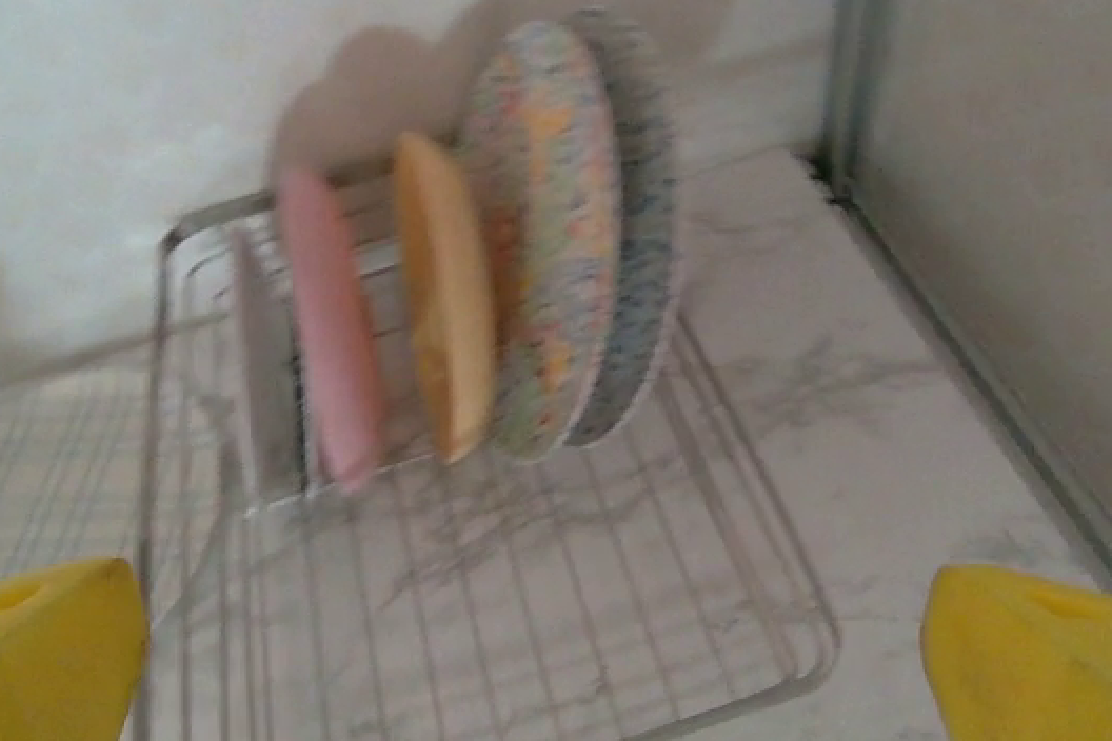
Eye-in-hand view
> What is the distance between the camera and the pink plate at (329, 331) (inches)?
Maybe 16.0 inches.
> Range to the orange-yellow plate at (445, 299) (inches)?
About 16.1 inches from the camera.
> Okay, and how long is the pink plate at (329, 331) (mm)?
177 millimetres or so.
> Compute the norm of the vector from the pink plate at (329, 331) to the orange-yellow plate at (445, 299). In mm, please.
It comes to 59 millimetres.
